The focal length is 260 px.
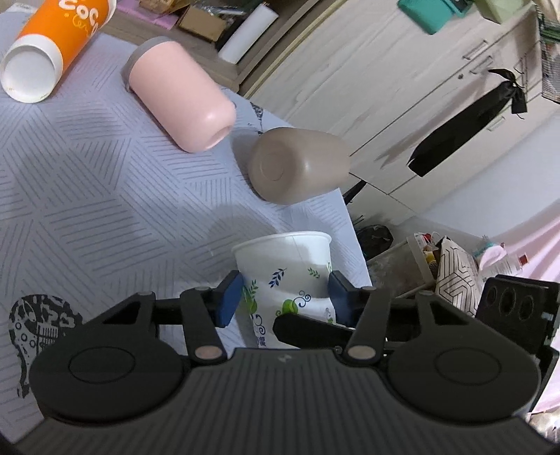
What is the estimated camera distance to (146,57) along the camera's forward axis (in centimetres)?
16.5

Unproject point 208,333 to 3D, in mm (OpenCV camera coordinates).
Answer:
(-22, 35, 70)

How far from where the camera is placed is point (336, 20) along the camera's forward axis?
0.414m

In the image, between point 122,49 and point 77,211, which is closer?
point 77,211

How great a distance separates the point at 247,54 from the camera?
56.2 cm

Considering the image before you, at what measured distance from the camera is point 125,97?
19.1 centimetres

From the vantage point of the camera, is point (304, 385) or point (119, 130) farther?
point (119, 130)

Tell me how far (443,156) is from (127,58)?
77.9 centimetres

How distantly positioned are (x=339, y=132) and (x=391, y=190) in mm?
454

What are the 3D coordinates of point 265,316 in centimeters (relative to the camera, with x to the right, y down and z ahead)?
(-1.0, 5.7, 14.0)

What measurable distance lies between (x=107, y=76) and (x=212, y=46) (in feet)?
1.595

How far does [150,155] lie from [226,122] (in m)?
0.067

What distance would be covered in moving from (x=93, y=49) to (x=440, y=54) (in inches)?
28.15

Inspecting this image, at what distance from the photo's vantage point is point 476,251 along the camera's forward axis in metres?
0.875

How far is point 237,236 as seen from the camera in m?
0.209

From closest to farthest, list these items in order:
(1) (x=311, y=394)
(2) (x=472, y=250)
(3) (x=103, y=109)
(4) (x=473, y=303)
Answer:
(1) (x=311, y=394)
(3) (x=103, y=109)
(4) (x=473, y=303)
(2) (x=472, y=250)

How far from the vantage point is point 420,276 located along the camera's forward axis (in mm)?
852

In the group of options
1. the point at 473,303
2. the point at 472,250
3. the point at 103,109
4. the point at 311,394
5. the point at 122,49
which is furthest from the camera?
the point at 472,250

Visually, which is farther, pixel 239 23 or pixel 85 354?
pixel 239 23

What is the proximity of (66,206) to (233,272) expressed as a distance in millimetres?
114

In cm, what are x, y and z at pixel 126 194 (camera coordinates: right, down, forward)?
(-10.7, -1.5, 15.6)

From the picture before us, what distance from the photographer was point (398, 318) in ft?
0.299

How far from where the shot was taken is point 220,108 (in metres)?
0.190
